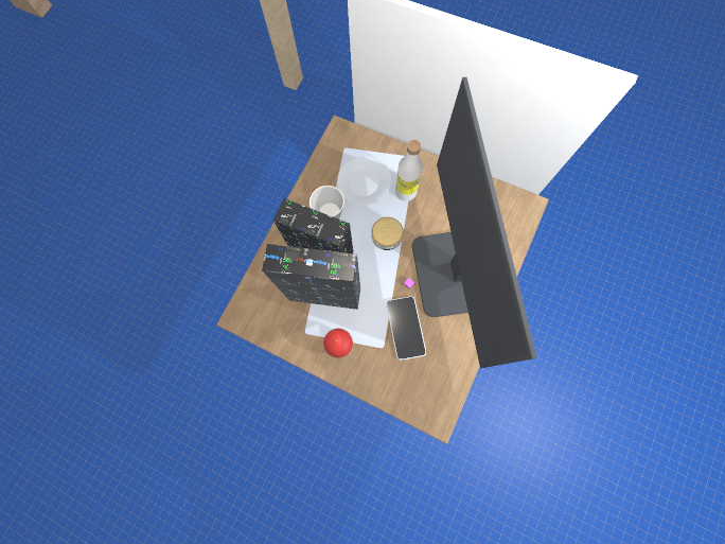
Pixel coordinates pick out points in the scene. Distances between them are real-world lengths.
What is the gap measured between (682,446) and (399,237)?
1688mm

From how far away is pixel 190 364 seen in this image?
2.00 metres

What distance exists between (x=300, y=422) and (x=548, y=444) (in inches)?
43.02

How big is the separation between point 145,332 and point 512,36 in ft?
6.39

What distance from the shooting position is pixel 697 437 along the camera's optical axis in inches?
74.24

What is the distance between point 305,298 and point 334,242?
193 mm

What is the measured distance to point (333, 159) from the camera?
4.036 feet

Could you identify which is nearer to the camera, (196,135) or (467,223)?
(467,223)

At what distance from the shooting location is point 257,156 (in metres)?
2.29

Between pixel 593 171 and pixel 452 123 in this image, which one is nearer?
pixel 452 123

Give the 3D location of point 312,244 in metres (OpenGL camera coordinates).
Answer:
(-0.123, 0.066, -1.019)

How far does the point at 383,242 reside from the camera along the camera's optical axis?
1123mm

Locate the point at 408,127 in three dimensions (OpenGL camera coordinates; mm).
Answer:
(150, 476, -1422)

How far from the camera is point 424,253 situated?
3.738ft

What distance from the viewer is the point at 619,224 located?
214.6cm

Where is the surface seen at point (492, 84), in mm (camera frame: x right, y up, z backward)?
(326, 474, -1101)

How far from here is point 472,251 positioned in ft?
2.89

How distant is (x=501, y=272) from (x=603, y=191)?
1.80 metres

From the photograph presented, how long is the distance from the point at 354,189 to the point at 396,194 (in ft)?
0.39

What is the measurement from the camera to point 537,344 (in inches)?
78.72
